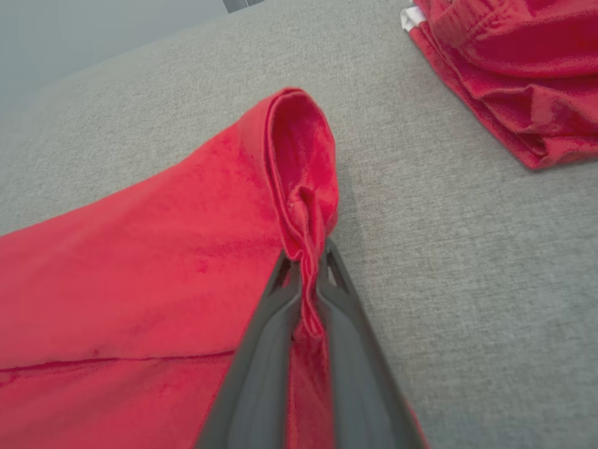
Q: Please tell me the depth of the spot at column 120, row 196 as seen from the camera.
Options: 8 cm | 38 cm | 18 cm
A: 18 cm
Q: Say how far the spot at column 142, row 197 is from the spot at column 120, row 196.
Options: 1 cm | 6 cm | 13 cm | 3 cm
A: 3 cm
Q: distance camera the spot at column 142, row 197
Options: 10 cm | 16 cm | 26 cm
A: 16 cm
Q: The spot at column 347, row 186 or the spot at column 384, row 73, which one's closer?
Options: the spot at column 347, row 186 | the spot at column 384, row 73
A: the spot at column 347, row 186
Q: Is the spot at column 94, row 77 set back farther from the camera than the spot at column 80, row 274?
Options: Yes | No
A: Yes
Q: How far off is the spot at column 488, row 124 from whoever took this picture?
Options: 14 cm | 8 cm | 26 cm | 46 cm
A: 14 cm
